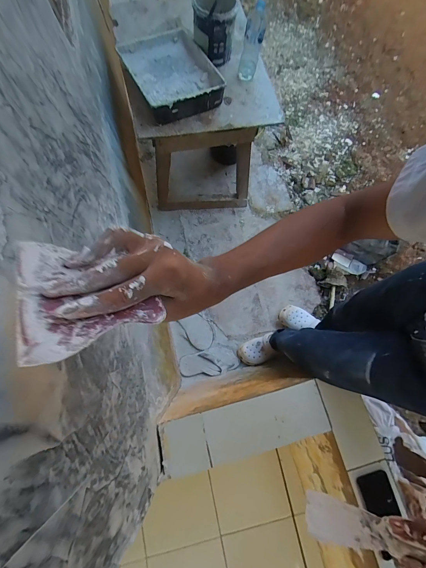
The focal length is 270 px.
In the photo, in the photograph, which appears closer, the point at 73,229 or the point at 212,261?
the point at 212,261

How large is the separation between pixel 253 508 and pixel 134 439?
0.947 metres

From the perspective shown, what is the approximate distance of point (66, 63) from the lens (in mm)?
620

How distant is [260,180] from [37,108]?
49.05 inches

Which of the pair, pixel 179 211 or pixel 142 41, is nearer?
pixel 142 41

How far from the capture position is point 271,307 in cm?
137.7

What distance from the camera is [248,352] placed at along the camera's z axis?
1.223 metres

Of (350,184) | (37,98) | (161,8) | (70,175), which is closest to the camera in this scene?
(37,98)

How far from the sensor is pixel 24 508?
0.227 m

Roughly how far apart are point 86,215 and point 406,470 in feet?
3.504

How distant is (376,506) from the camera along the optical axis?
612 mm

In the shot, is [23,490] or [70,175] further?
[70,175]

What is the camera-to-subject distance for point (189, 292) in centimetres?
25.5

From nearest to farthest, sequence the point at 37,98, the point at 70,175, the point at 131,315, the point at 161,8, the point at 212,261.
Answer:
the point at 131,315 < the point at 212,261 < the point at 37,98 < the point at 70,175 < the point at 161,8

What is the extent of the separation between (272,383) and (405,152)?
1.845 m

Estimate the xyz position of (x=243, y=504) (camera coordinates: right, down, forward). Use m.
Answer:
(0.128, 0.918, 1.131)

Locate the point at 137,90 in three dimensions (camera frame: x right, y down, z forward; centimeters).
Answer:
(-25.7, -65.9, 90.3)

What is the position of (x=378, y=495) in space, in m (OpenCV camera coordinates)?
(0.378, 0.482, 0.619)

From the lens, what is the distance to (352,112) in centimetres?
182.8

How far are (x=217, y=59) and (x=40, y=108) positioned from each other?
0.899m

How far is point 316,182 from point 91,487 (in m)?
1.811

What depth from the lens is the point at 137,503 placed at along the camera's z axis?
1.505 ft

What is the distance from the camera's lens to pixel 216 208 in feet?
4.757
